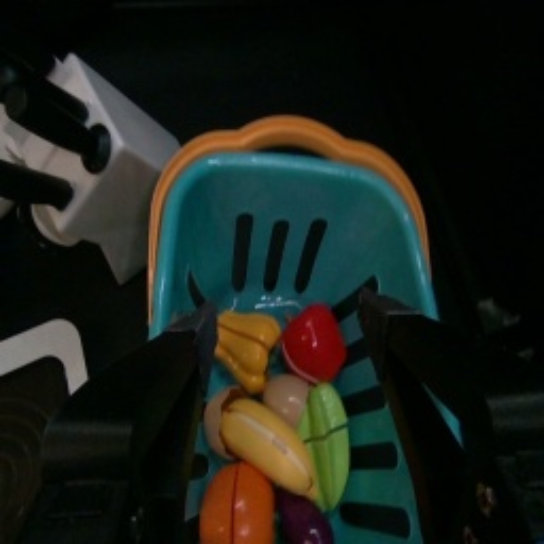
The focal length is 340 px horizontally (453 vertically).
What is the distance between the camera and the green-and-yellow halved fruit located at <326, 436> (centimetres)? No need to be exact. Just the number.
25
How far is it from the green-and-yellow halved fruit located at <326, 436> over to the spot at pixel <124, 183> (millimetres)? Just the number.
199
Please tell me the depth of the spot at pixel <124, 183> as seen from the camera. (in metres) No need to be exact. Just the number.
0.23
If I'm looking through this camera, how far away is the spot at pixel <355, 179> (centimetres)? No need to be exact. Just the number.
21
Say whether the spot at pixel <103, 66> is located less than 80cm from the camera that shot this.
yes
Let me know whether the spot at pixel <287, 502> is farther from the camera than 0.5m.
no
